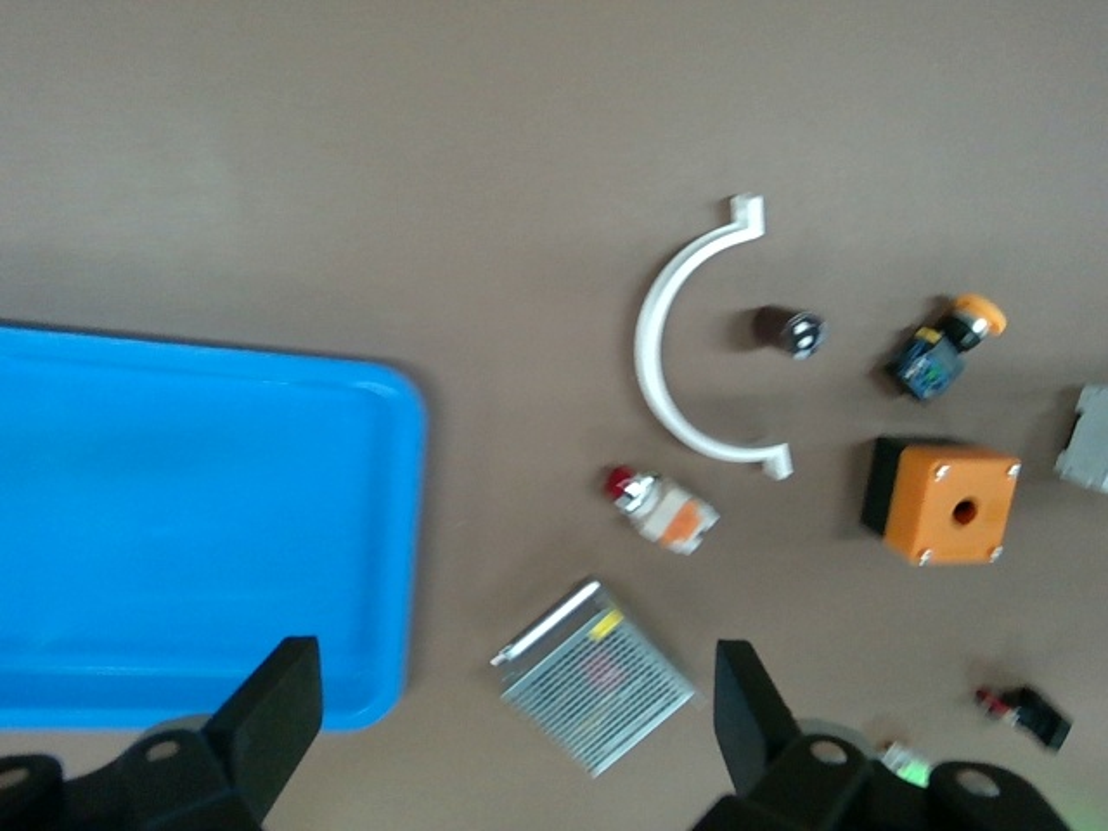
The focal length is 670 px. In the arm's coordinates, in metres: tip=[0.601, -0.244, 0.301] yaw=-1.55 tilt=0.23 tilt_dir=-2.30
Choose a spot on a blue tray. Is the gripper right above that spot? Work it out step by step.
Blue tray: at (210, 502)
Where the gripper would land: (467, 409)
Offset right in the image ≈ -0.172 m
Offset up in the image ≈ -0.053 m
Image right, in the arm's axes = (cos(yaw), sin(yaw)) = (cos(-1.55), sin(-1.55)) = (0.021, -1.000)
Image up, in the arm's axes = (-sin(yaw), cos(yaw)) = (1.000, 0.021)
Move = offset right * image right + offset up * image up = -0.172 * (0.021, -1.000) + (-0.053) * (1.000, 0.021) = (-0.057, 0.171) m
Target = tip + move = (0.601, -0.244) + (-0.057, 0.171) = (0.544, -0.073) m
Length of the move = sqrt((-0.057)^2 + 0.171^2) = 0.180 m
Lined up (within 0.02 m)? 0.180 >= 0.02, so no
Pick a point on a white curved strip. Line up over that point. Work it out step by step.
White curved strip: at (748, 208)
Where the gripper would land: (467, 409)
Offset right in the image ≈ 0.184 m
Offset up in the image ≈ 0.127 m
Image right, in the arm's axes = (cos(yaw), sin(yaw)) = (cos(-1.55), sin(-1.55)) = (0.021, -1.000)
Image up, in the arm's axes = (-sin(yaw), cos(yaw)) = (1.000, 0.021)
Move = offset right * image right + offset up * image up = 0.184 * (0.021, -1.000) + 0.127 * (1.000, 0.021) = (0.131, -0.181) m
Target = tip + move = (0.601, -0.244) + (0.131, -0.181) = (0.732, -0.425) m
Length of the move = sqrt(0.131^2 + (-0.181)^2) = 0.223 m
Already lined up (within 0.02 m)? 0.223 >= 0.02, so no
